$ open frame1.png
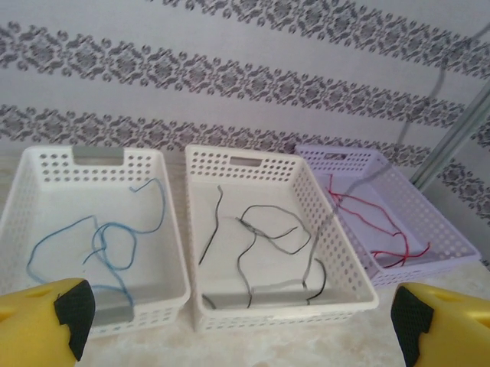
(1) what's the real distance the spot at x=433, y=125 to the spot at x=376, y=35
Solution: 13.3 inches
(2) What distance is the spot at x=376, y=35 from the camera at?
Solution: 22.3 inches
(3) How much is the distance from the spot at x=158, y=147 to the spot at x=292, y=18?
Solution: 13.6 inches
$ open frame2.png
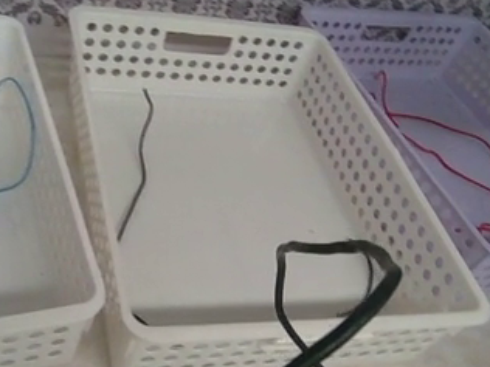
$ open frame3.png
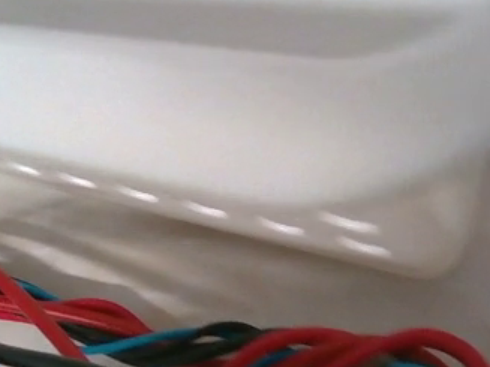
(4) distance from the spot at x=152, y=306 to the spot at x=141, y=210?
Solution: 0.9 inches
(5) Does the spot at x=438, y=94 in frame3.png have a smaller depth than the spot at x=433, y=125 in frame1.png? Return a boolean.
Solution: True
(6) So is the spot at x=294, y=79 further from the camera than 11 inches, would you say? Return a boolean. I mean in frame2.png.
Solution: True
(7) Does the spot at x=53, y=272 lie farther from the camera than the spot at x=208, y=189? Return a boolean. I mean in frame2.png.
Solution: False
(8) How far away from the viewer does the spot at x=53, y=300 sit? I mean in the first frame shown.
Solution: 3.0 inches
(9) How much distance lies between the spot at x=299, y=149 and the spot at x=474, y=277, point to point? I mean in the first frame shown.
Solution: 17.9 inches
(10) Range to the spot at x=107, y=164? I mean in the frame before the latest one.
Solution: 20.4 inches
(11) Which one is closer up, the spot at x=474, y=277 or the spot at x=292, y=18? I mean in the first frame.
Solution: The spot at x=292, y=18
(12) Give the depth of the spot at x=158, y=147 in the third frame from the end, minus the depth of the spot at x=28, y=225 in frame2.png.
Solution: 6.8 inches
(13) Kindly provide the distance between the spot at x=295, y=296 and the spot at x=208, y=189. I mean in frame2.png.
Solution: 4.8 inches
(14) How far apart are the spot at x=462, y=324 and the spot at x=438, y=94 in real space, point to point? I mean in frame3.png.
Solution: 1.8 inches
